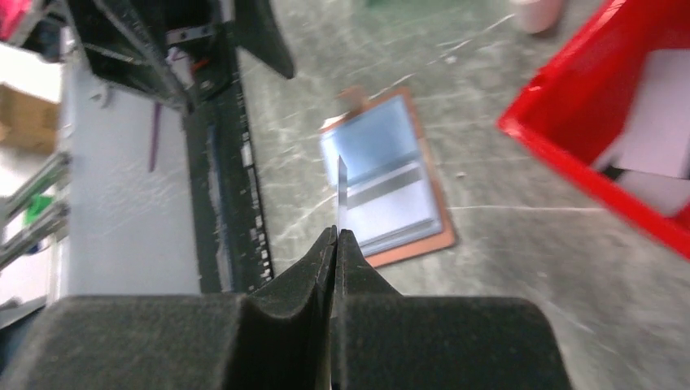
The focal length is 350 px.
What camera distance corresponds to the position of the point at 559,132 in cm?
26.0

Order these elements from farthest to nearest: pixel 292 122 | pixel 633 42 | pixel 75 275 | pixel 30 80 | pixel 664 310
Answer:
1. pixel 30 80
2. pixel 75 275
3. pixel 292 122
4. pixel 633 42
5. pixel 664 310

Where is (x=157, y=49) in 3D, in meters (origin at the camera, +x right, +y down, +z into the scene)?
(-0.118, -0.088, 0.212)

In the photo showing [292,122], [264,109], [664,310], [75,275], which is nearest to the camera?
[664,310]

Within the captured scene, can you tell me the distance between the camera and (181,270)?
1.554 feet

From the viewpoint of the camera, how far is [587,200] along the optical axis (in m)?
0.250

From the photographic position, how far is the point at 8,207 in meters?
0.826

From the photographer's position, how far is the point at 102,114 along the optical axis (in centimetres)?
70.5

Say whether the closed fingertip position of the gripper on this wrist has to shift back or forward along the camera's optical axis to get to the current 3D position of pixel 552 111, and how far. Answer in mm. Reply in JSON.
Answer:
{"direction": "forward", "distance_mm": 84}

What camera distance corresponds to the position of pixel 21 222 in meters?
0.798

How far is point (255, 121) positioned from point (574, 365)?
1.341 feet

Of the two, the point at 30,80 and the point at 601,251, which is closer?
the point at 601,251

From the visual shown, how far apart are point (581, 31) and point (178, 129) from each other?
1.723 feet

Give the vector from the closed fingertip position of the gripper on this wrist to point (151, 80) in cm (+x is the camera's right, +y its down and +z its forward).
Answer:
(-12.4, -9.2, 7.8)

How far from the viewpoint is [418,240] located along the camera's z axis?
0.304 meters

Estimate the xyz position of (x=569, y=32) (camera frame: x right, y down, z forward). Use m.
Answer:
(0.173, -0.127, 0.277)

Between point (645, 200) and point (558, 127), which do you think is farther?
point (558, 127)

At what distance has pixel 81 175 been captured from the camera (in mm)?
705

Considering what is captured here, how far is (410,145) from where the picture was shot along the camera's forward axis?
0.322m

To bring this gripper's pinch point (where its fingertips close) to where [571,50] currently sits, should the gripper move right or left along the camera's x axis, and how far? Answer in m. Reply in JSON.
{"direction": "right", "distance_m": 0.132}

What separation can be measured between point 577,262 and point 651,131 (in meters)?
0.100

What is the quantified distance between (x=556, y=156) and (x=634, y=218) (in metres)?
0.048

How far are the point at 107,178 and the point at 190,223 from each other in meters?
0.288

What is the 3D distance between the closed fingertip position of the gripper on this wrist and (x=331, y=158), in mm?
220

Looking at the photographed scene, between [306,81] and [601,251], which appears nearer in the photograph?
[601,251]

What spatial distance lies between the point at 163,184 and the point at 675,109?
1.924ft

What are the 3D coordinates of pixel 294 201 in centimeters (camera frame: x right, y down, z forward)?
(-6.4, 1.0, 39.5)
